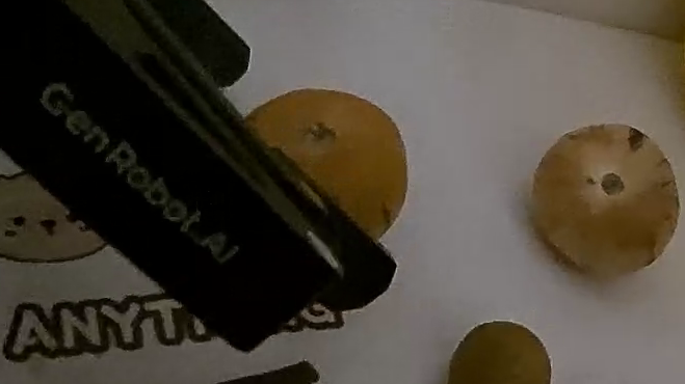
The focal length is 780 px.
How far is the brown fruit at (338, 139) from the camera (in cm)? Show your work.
True size ≈ 4.2 cm
Endpoints: (286, 93), (405, 199)
Size in the image = sqrt((405 - 286)^2 + (199 - 93)^2) = 159 px
Depth = focal length * true size / size in the image = 780 * 4.2 / 159 = 20.6 cm
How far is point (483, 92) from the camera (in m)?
0.303
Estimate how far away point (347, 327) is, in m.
0.206
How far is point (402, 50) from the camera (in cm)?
29.9
